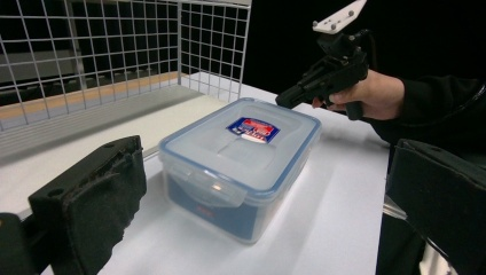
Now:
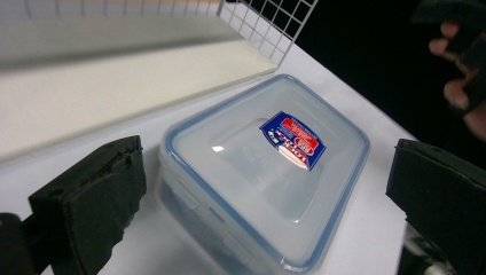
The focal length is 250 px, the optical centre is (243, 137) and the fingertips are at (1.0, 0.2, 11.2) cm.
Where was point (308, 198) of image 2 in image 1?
[269, 159]
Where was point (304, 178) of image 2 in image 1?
[264, 147]
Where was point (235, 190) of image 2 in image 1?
[213, 161]
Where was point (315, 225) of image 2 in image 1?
[277, 169]
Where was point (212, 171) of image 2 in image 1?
[195, 154]
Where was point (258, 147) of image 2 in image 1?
[226, 137]
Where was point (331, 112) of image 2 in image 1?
[283, 111]
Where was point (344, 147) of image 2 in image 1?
[297, 127]
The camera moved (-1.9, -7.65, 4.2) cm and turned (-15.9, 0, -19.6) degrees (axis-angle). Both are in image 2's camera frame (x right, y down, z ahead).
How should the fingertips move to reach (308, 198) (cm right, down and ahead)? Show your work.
Match in image 1: (269, 159)
Lens distortion: small
Without the rotation = (269, 159) rotated by (15.9, 0, 19.6) degrees = (272, 98)
Disparity in y = 98 - 198 = -100 px
Pixels from centre = 98 - 137 = -39 px
Depth = (focal length * move down - pixels from centre * move ahead) / disparity = (250 * (-7.65) - (-39) * 4.2) / (-100) = (-1912.5 - (-163.8)) / (-100) = -1748.7 / (-100) = 17.5 cm
Right of the camera = (x - centre x) * depth / focal length = (308 - 243) * 17.5 / 250 = 4.5 cm
Down from the camera = (y - centre y) * depth / focal length = (198 - 137) * 17.5 / 250 = 4.3 cm
Offset = (right, down, depth) - fingertips = (4.5, 4.3, 17.5) - (1.0, 0.2, 11.2) = (3.5, 4.1, 6.3) cm
If I closed now, would that point be between the fingertips? no
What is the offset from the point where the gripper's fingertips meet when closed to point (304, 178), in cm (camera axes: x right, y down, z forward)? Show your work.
Match in image 1: (264, 147)
Lens distortion: small
Without the rotation = (264, 147) rotated by (15.9, 0, 19.6) degrees = (272, 85)
Disparity in y = 85 - 178 = -93 px
Pixels from centre = 85 - 137 = -52 px
Depth = (focal length * move down - pixels from centre * move ahead) / disparity = (250 * (-7.65) - (-52) * 4.2) / (-93) = (-1912.5 - (-218.4)) / (-93) = -1694.1 / (-93) = 18.2 cm
Right of the camera = (x - centre x) * depth / focal length = (304 - 243) * 18.2 / 250 = 4.4 cm
Down from the camera = (y - centre y) * depth / focal length = (178 - 137) * 18.2 / 250 = 3.0 cm
Offset = (right, down, depth) - fingertips = (4.4, 3.0, 18.2) - (1.0, 0.2, 11.2) = (3.4, 2.8, 7.0) cm
If I closed now, would that point be between the fingertips? no
